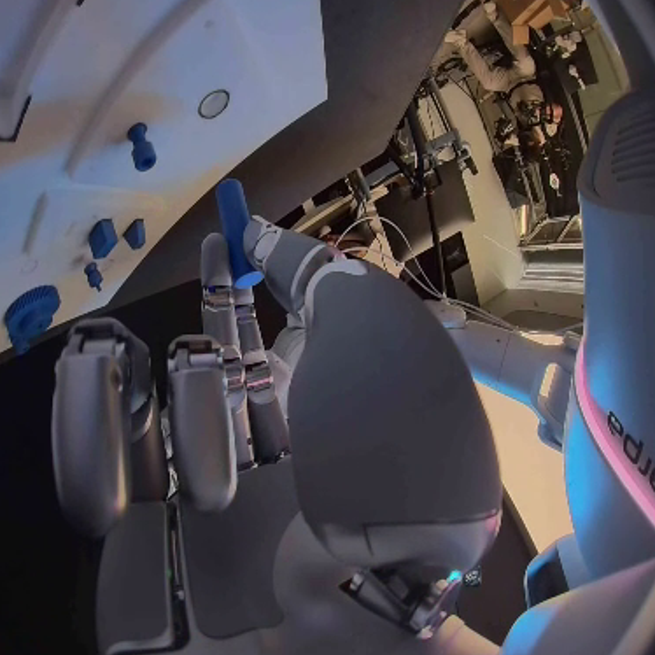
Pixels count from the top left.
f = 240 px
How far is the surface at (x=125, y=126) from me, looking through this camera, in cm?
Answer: About 7.6 cm.
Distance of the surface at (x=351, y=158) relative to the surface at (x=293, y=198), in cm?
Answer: About 14.6 cm.
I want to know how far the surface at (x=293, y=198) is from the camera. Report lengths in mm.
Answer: About 486 mm.
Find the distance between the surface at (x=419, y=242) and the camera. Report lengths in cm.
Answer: About 139.0 cm.
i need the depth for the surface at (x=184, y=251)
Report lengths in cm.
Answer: About 34.5 cm.
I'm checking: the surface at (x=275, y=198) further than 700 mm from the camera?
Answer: No.
